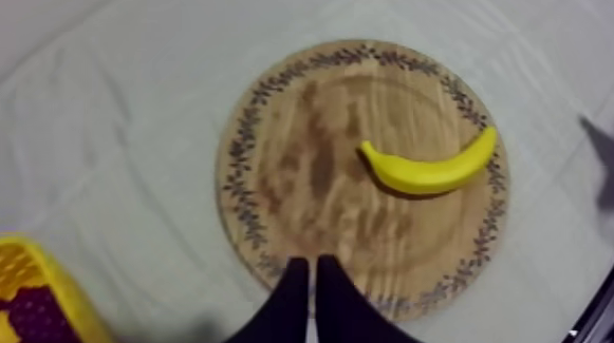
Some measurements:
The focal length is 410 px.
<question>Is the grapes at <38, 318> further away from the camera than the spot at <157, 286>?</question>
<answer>No</answer>
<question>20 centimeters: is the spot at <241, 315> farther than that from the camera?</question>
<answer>Yes</answer>
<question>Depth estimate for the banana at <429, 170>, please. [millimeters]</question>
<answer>Roughly 397 millimeters</answer>
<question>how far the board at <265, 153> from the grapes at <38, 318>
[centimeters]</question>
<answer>Roughly 29.3 centimeters</answer>
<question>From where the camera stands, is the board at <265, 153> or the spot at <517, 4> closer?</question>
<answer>The board at <265, 153></answer>
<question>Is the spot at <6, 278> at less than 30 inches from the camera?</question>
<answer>Yes</answer>
